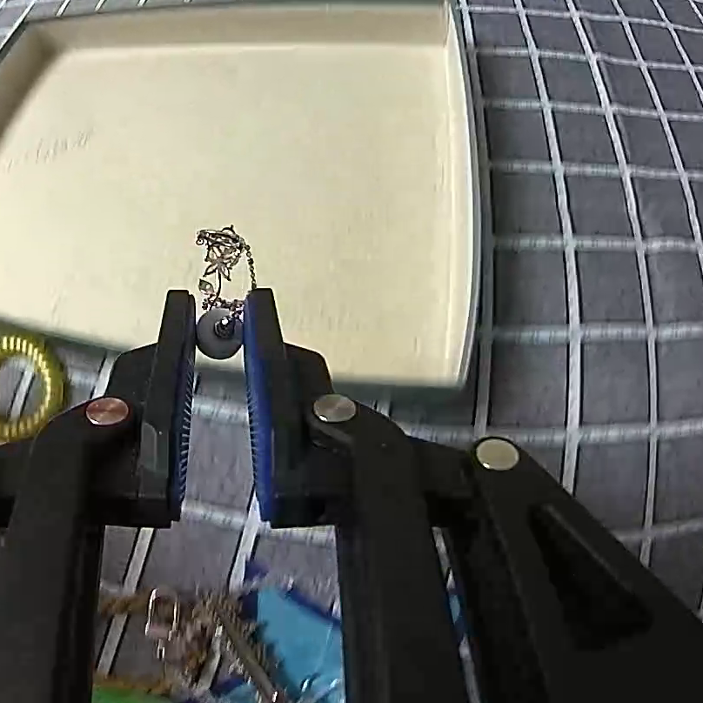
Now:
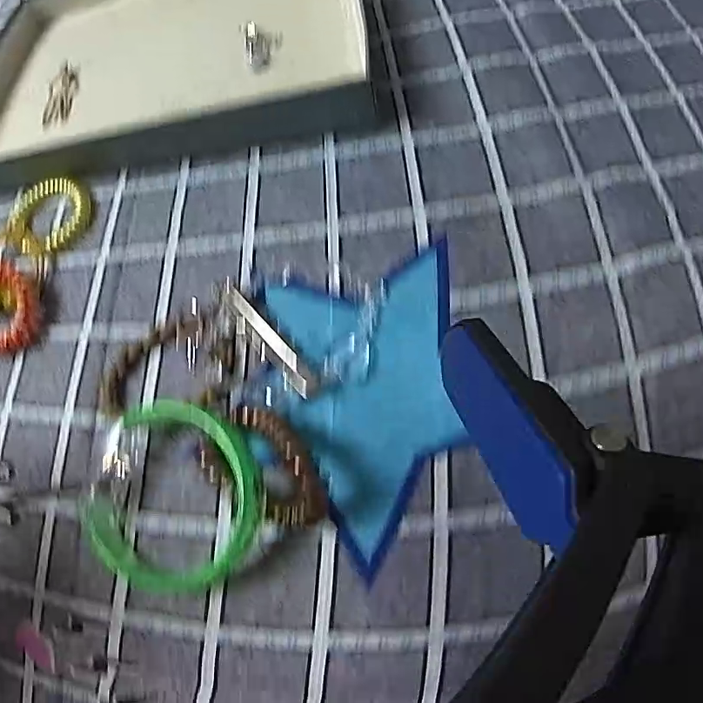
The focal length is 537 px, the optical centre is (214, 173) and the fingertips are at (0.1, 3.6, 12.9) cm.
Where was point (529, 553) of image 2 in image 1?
out of view
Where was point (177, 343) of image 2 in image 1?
[147, 619]
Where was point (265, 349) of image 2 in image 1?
[243, 666]
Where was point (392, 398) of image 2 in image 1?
out of view
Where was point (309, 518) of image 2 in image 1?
out of view
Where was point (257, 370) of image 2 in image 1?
[229, 677]
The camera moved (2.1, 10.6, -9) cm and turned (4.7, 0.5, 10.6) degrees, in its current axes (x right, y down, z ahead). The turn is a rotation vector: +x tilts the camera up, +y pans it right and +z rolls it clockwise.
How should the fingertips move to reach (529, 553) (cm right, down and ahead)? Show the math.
Same point in image 1: out of view, so can't triangulate
Depth by eye ≈ 12.1 cm
Right of the camera ≈ 10.5 cm
Down from the camera ≈ 12.7 cm
From the fingertips = (right, down, depth) − fingertips = (10.5, 12.7, 12.1) − (0.1, 3.6, 12.9) = (10.4, 9.1, -0.8) cm
Is that point where the fingertips would close? no
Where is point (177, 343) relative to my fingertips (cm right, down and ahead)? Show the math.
Same point in image 1: (147, 619)
Lens distortion: too large to triangulate
Depth by eye ≈ 22.3 cm
Right of the camera ≈ -1.6 cm
Down from the camera ≈ 7.3 cm
From the fingertips = (right, down, depth) − fingertips = (-1.6, 7.3, 22.3) − (0.1, 3.6, 12.9) = (-1.7, 3.7, 9.4) cm
Is that point where the fingertips would close? no
